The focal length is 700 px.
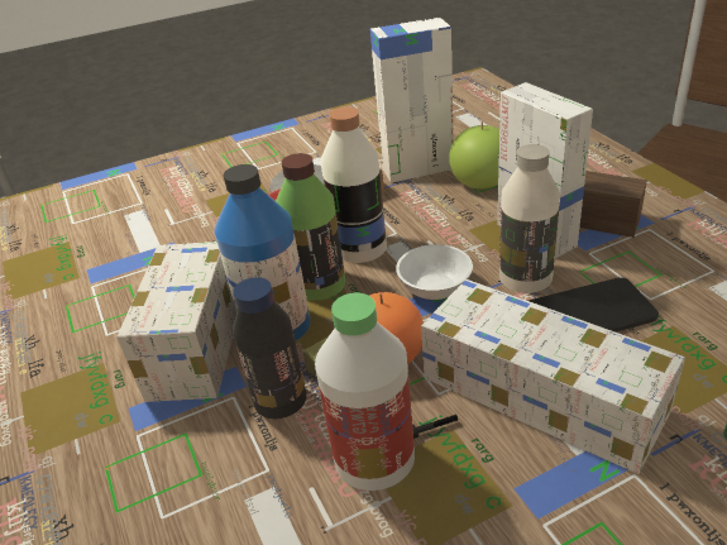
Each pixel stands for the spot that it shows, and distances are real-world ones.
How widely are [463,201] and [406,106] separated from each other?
0.14 m

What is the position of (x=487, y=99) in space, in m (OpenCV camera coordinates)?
(0.197, -0.274, 1.108)

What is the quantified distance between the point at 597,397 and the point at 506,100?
34.4cm

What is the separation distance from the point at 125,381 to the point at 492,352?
350 millimetres

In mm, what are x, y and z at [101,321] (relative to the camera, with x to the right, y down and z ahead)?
(-273, 52, 751)

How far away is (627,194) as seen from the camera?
75.8cm

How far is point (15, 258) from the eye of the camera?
865 millimetres

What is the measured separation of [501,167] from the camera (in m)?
0.77

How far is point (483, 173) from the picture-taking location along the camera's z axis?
33.45 inches

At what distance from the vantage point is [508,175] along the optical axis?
768 mm

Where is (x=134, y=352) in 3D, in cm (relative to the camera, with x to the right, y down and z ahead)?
(-19.5, 6.8, 61.1)

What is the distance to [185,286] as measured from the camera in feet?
2.13

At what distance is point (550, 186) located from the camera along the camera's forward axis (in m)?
0.66

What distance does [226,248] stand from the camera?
0.63 meters

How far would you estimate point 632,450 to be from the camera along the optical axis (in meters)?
0.52

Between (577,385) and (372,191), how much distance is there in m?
0.32
